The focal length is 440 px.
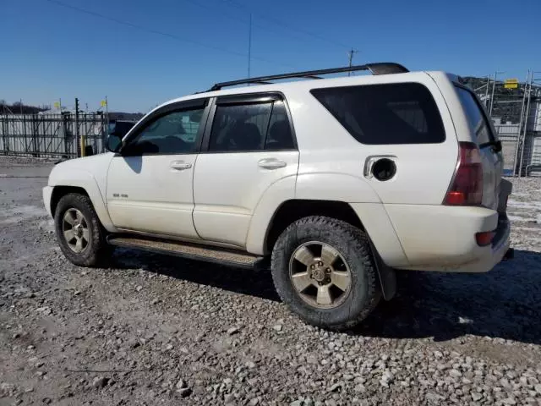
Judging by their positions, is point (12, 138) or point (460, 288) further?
point (12, 138)

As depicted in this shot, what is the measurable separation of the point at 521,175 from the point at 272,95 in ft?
51.4

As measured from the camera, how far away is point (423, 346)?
3.23m

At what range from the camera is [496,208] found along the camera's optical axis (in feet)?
11.4

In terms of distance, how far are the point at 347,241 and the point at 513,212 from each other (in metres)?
6.82

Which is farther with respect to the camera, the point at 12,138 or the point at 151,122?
the point at 12,138

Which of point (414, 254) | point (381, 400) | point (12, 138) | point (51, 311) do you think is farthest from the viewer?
point (12, 138)

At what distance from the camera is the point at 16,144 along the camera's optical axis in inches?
958

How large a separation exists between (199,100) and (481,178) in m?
2.57

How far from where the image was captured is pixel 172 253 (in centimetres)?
414

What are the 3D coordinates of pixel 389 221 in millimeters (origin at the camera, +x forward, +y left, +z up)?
(3084, -832, -127)

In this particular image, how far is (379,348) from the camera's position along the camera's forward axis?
320 centimetres

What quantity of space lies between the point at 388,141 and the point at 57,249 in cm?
464

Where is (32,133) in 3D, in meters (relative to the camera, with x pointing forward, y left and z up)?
(23.38, 12.64, 3.70)

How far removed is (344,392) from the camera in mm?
2682

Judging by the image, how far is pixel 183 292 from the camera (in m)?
4.33

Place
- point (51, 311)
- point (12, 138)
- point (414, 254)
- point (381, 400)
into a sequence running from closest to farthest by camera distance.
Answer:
point (381, 400), point (414, 254), point (51, 311), point (12, 138)

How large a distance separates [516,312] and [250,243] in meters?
2.40

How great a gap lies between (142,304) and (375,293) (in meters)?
2.11

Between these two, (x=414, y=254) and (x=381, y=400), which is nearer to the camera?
(x=381, y=400)

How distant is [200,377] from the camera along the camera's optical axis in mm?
2830

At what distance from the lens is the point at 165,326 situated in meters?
3.56

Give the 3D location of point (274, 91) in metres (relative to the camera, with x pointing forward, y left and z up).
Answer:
(3.75, -0.03, 0.95)
